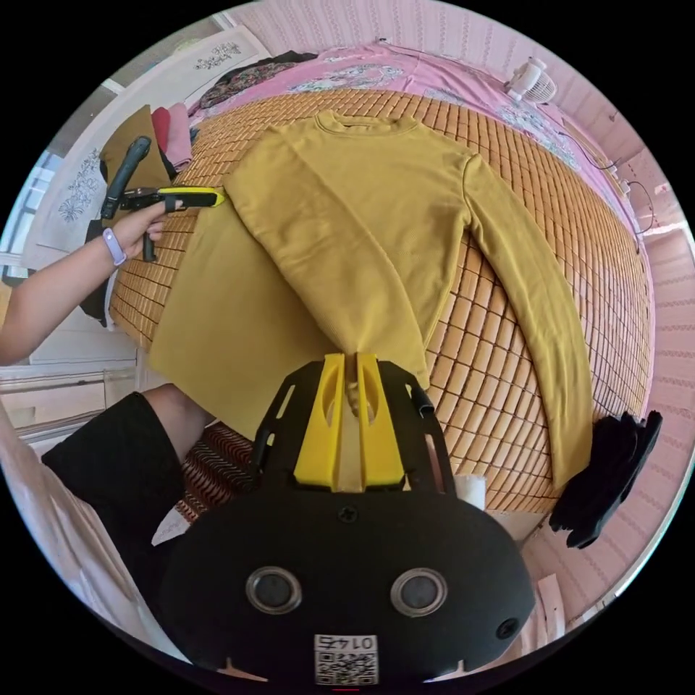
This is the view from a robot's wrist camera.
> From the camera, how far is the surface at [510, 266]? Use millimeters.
205 millimeters
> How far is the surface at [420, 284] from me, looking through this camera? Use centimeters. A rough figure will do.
21 centimeters
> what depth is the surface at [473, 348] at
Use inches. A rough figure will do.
9 inches
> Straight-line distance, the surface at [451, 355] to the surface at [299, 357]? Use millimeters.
178 millimeters
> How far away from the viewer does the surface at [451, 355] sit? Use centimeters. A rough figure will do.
22 centimeters
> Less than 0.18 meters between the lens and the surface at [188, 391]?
no
